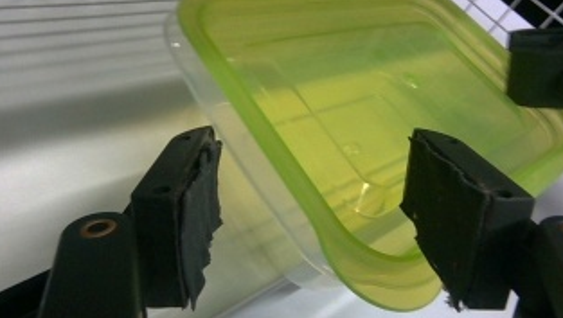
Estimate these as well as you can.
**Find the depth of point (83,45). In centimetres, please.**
Depth: 15.9 cm.

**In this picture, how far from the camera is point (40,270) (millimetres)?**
I'd estimate 107 mm.

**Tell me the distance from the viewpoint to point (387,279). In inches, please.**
Approximately 3.8 in.

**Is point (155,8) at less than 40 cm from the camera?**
yes

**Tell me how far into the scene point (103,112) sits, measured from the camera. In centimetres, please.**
The depth is 14.4 cm.

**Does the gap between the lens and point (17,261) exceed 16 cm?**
no

